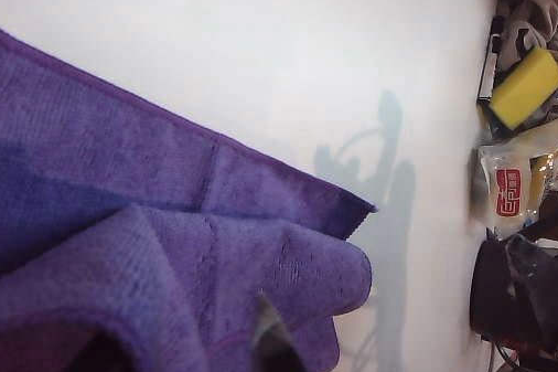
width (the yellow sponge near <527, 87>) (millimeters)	70
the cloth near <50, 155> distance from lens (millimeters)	165
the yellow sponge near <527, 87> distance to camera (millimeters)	701
